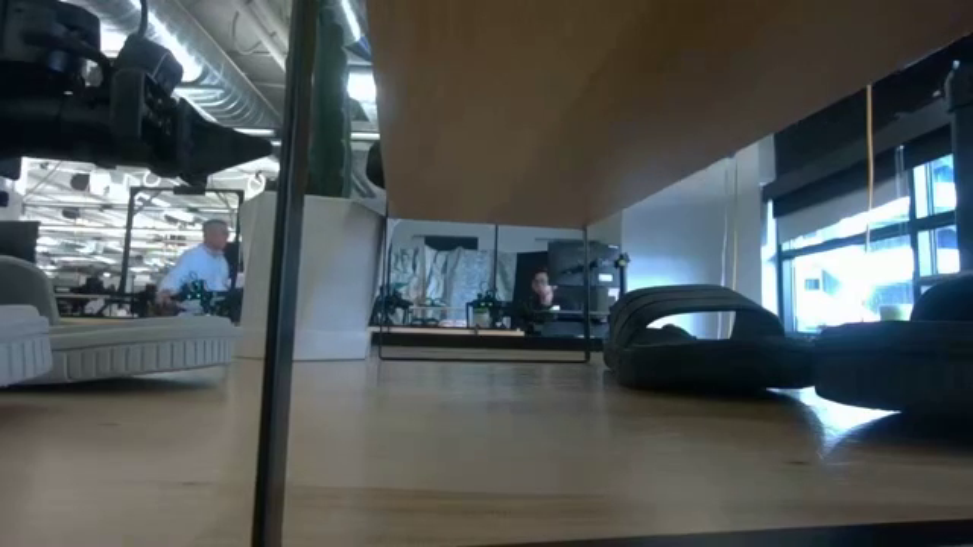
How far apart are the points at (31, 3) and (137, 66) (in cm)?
14.4
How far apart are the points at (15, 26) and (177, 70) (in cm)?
11.3
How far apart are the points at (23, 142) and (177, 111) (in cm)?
12.2
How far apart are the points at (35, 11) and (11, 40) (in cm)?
3.1
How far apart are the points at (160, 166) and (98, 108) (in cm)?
6.3
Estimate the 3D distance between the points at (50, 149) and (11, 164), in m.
0.040
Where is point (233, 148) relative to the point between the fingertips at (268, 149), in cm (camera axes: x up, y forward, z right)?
-0.3, -1.9, -2.4
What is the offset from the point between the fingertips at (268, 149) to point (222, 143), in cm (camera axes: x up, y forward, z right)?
0.0, -2.3, -3.1
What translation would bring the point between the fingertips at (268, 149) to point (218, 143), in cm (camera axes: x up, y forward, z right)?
0.0, -2.4, -3.5
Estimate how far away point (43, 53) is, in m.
0.409
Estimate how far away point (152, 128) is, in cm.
41.2
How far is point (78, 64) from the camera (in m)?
0.430
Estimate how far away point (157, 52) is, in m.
0.430
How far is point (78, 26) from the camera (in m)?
0.429
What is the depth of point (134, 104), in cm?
36.3
